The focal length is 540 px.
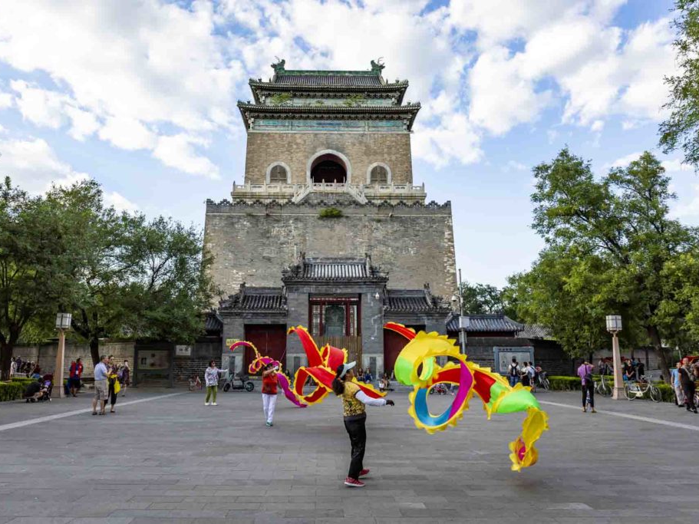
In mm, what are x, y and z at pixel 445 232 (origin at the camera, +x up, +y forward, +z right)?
(2114, 38122, 6735)

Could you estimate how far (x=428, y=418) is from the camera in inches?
245

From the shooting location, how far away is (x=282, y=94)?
4479 cm

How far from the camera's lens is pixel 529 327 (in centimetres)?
3760

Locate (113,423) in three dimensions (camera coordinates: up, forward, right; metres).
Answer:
(-3.34, 11.03, -4.89)

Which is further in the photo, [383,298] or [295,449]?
[383,298]

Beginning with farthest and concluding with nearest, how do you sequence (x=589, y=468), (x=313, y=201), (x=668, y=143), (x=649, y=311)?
(x=313, y=201) > (x=649, y=311) > (x=668, y=143) > (x=589, y=468)

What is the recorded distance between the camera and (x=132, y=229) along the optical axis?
77.8 ft

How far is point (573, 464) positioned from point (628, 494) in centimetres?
164

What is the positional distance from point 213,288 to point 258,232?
37.8ft

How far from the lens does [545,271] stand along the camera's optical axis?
72.3 feet

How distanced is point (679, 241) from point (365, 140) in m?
28.6

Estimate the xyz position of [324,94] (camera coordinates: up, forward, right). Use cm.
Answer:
(1404, 4511, -208)

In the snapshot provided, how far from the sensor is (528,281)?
24.5m

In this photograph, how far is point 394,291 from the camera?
2598cm

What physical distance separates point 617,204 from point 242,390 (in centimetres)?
1596

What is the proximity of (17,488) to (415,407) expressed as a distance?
169 inches

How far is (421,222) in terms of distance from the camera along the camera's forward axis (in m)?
38.3

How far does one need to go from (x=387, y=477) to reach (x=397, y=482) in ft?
0.93

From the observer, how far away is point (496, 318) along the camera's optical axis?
28.7m

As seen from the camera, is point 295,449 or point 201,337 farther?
point 201,337

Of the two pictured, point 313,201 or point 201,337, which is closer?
point 201,337

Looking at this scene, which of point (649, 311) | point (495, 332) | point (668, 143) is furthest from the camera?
point (495, 332)
